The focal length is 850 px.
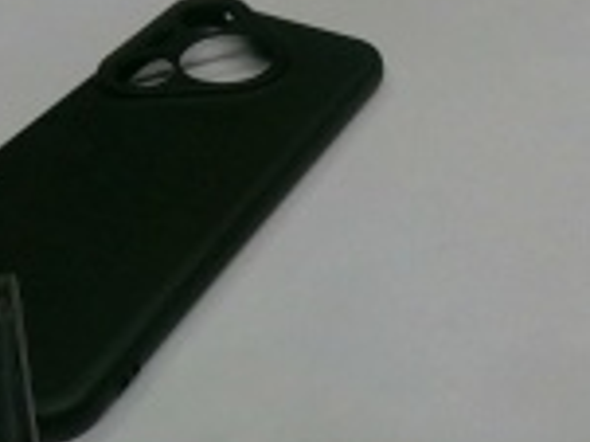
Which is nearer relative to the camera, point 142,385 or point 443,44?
point 142,385

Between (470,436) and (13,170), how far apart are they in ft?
0.46

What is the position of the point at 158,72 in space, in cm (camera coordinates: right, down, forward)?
(-4.1, -4.5, 27.1)

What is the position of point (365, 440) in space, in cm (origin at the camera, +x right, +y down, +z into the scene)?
(1.5, 4.7, 17.9)

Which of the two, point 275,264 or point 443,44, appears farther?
point 443,44

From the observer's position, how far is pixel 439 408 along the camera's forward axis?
184 millimetres

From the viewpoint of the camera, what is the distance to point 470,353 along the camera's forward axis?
195 millimetres

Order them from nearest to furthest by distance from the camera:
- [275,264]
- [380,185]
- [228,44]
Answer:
[275,264]
[380,185]
[228,44]

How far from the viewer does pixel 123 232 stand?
8.51 inches

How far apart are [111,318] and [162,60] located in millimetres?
106

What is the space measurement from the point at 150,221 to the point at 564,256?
10.7 cm

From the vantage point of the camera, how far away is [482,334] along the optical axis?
199 mm

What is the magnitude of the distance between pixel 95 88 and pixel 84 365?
10.5 centimetres

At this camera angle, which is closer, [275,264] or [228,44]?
[275,264]

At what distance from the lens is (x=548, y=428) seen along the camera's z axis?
179 mm

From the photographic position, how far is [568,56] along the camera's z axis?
287 millimetres

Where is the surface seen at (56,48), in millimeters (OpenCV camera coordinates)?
(-79, -57, 298)

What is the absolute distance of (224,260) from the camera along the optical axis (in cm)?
21.7

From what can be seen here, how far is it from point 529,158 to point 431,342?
7.7 cm

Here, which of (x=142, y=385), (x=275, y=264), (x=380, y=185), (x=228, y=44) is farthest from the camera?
(x=228, y=44)

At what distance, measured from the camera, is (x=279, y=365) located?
19.5 cm

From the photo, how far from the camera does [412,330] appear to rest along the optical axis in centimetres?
20.1

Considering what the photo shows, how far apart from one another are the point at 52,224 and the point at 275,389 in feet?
0.24
